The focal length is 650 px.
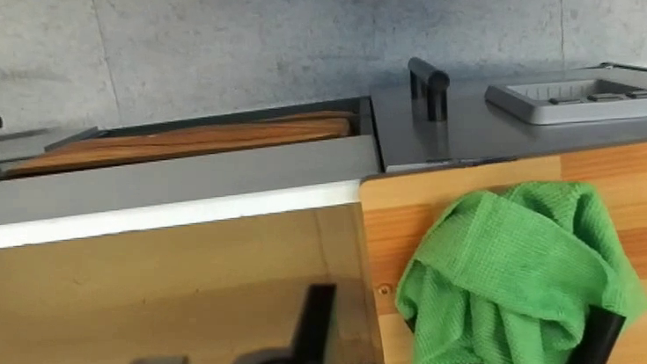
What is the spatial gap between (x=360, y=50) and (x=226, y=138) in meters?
0.315

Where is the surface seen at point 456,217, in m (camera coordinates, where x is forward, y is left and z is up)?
(0.301, -0.063, -0.017)

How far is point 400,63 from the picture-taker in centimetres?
84.4

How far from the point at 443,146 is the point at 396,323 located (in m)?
0.113

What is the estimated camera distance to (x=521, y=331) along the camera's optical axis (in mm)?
282

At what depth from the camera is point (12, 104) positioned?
0.922 m

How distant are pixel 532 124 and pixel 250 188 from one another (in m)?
0.187

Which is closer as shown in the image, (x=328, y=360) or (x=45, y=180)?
(x=328, y=360)

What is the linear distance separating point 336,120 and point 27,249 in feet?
0.963

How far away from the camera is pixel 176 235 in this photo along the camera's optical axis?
0.442 meters

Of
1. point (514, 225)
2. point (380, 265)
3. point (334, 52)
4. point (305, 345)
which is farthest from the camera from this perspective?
point (334, 52)

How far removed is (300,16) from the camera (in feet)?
2.786

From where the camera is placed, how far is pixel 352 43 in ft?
2.778

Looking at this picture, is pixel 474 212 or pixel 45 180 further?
pixel 45 180

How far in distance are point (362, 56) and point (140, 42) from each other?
0.284 meters

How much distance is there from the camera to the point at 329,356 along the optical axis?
0.419ft

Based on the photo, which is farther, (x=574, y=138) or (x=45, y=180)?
(x=45, y=180)

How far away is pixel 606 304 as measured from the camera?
0.282 metres

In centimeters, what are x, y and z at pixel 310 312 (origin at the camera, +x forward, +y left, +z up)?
(13.8, 0.3, -2.8)

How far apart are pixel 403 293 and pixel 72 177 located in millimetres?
278

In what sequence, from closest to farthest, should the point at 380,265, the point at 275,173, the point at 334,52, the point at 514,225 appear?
the point at 514,225, the point at 380,265, the point at 275,173, the point at 334,52

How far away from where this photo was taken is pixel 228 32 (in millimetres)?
865

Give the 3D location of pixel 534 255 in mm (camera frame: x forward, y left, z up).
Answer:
(283, -96, -33)
